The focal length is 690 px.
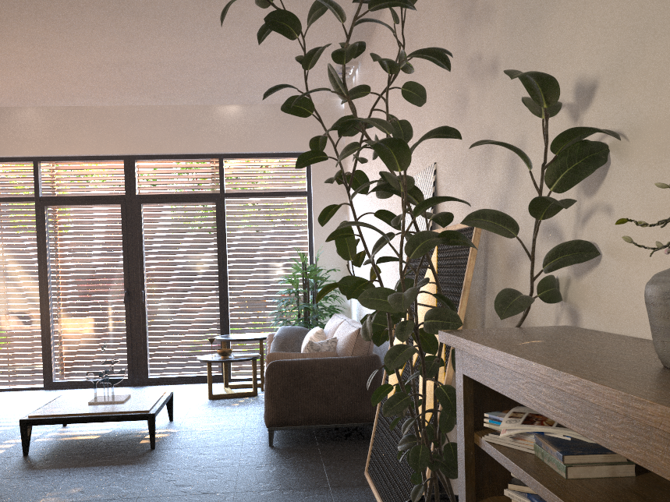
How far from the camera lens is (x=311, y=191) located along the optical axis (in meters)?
8.94

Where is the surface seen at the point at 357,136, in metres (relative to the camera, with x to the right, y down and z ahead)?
(0.25, -1.26, 7.72)

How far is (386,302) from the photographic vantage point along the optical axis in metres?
2.46

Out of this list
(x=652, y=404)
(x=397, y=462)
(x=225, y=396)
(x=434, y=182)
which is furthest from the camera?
(x=225, y=396)

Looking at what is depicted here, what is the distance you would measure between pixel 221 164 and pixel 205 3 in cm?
363

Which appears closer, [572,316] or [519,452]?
[519,452]

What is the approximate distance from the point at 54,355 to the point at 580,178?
313 inches

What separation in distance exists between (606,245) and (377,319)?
1.29 m

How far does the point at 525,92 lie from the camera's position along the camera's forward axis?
2777mm

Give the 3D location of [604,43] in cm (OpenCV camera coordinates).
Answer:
(81, -62, 214)

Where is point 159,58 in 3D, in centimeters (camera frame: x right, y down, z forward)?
(-164, -180, 658)

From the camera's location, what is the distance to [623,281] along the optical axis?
6.64 ft

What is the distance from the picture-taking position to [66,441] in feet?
18.9

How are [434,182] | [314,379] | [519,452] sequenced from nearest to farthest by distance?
[519,452] < [434,182] < [314,379]

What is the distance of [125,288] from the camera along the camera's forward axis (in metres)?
8.67

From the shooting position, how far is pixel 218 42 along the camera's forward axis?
20.3 ft

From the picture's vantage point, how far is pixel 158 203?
8.74 meters

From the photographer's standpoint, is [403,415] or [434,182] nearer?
[403,415]

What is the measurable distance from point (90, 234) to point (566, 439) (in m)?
7.84

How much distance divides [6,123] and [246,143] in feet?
9.58

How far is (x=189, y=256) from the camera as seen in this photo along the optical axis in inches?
348

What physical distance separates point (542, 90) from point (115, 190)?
7473 mm

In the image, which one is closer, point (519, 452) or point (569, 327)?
point (519, 452)
